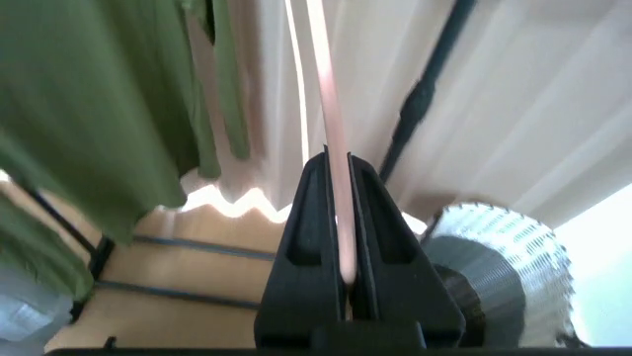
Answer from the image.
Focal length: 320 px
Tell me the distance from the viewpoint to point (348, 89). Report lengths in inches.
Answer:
26.8
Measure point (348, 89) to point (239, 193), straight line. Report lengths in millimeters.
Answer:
522
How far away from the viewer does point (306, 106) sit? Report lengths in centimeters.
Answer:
71.8
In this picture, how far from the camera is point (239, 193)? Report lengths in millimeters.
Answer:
1030
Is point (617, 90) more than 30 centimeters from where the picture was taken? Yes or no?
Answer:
yes
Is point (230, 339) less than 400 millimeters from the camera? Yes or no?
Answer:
no
